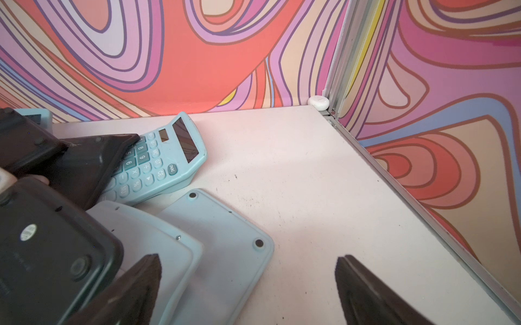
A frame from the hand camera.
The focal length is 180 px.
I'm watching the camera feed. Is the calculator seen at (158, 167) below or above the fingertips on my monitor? Above.
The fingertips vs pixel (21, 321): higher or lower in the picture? Higher.
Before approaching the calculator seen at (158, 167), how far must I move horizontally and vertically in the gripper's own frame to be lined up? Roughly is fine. 12 centimeters to the left / 2 centimeters down.
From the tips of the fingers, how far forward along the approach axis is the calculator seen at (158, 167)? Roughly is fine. Approx. 14 centimeters.
